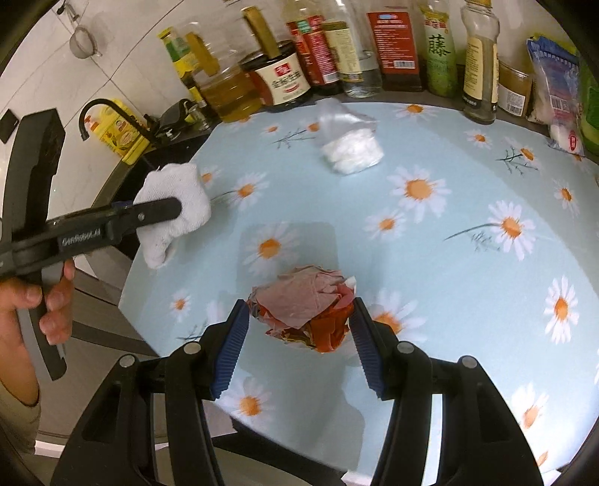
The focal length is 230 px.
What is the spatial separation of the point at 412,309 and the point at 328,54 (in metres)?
0.361

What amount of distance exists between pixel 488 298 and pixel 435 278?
5.2 centimetres

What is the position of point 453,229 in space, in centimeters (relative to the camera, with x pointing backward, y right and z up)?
(-16.8, 13.8, 1.6)

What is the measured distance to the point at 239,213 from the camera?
10.58 inches

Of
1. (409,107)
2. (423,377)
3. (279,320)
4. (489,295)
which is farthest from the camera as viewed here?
(409,107)

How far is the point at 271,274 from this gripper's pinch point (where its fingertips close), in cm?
9.1

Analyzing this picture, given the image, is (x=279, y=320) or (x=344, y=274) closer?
(x=279, y=320)

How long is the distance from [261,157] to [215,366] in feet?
0.954

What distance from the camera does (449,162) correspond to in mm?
196

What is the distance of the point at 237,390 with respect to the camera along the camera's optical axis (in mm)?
174

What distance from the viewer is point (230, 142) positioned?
0.363m

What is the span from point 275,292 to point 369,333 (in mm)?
49

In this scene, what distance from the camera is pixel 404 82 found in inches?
10.18

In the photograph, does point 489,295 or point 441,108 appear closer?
point 489,295

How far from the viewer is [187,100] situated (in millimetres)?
483

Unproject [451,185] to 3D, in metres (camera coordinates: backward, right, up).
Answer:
(-0.185, 0.154, 0.062)

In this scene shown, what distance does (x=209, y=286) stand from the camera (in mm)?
237

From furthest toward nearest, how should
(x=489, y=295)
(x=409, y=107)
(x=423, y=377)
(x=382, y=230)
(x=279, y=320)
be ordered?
(x=409, y=107) → (x=382, y=230) → (x=489, y=295) → (x=279, y=320) → (x=423, y=377)

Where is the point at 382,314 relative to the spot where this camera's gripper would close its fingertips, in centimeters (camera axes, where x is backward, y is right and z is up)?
(-3.4, 6.5, -1.5)

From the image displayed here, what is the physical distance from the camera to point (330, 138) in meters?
0.233

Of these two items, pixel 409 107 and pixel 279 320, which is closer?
pixel 279 320

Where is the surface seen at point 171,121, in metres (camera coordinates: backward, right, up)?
(-0.515, -0.361, 0.364)

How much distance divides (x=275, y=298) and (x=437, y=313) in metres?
0.126

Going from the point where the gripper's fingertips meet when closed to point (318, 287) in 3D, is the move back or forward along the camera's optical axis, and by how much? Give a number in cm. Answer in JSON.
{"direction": "back", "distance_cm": 2.2}

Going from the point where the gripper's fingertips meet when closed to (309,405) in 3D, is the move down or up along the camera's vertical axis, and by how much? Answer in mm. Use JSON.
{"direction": "down", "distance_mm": 87}

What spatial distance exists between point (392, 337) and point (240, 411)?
16.5 centimetres

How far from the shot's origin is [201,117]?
42.1 centimetres
